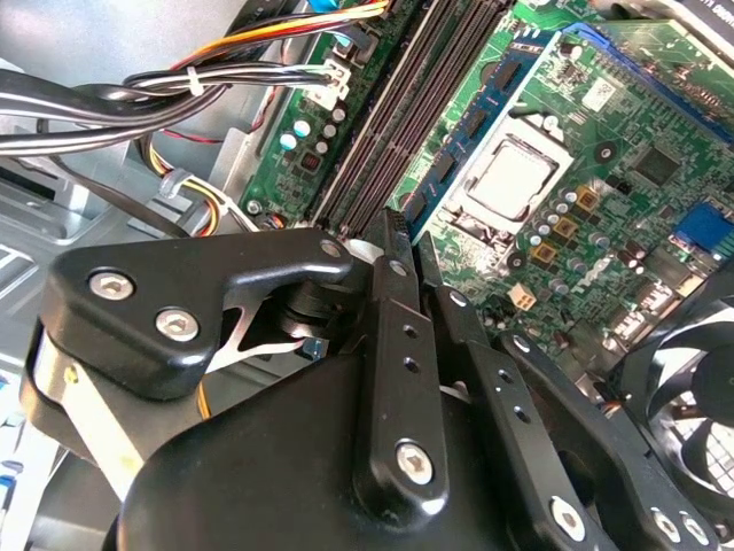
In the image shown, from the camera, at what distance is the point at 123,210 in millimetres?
180

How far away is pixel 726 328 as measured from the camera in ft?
0.690

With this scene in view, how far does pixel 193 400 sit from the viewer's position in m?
0.076

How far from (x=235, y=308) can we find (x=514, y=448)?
60 millimetres

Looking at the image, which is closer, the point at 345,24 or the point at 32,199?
the point at 345,24

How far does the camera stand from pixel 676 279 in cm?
25.5

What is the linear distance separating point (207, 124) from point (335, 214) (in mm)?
83

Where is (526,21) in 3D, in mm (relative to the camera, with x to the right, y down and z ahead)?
(74, -114, 206)

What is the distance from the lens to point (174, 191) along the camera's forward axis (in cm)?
21.0

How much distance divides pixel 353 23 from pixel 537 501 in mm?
173

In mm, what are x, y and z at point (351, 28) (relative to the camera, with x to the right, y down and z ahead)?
(-5, -94, 175)

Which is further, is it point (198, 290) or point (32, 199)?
point (32, 199)

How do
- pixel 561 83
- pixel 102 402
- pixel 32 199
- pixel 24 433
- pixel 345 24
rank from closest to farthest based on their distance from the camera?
pixel 102 402
pixel 24 433
pixel 345 24
pixel 561 83
pixel 32 199

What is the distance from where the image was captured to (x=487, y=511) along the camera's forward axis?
2.83 inches

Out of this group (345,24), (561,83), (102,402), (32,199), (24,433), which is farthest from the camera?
(32,199)

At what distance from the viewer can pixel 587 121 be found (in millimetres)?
229

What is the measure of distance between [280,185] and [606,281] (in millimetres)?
203

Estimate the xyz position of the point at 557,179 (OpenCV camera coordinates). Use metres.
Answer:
(0.101, -0.048, 0.238)

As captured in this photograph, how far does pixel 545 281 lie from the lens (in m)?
0.276

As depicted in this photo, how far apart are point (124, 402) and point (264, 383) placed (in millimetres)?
248

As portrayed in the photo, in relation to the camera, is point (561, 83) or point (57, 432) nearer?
point (57, 432)

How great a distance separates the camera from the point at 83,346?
0.071 meters

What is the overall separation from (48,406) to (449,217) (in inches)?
8.05
